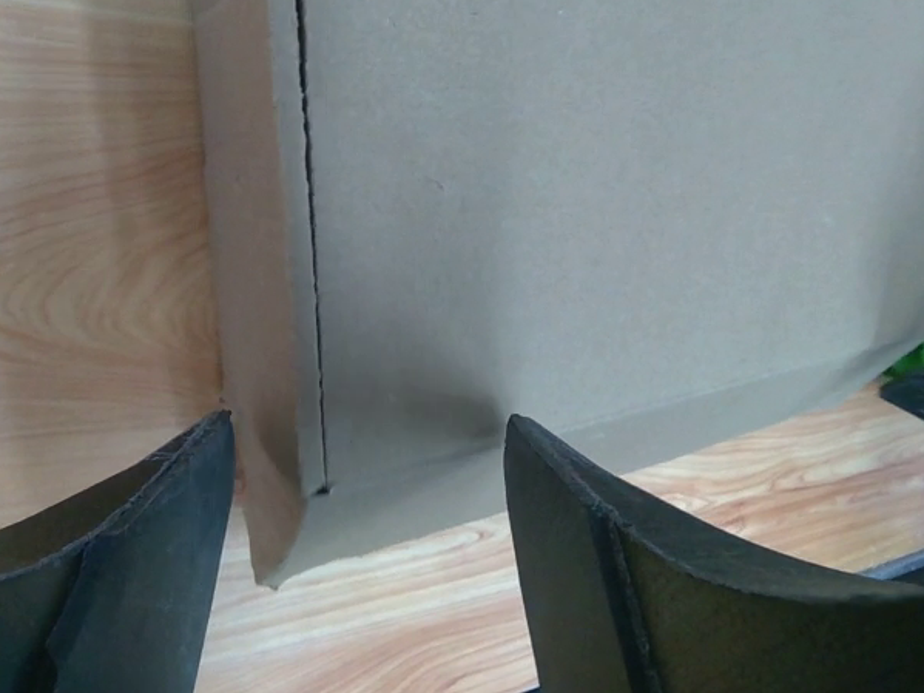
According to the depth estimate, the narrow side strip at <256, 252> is 135 mm from the camera.
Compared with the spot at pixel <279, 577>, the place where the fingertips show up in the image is higher.
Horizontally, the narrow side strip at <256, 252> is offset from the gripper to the left.
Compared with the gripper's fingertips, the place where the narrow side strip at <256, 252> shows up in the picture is higher.
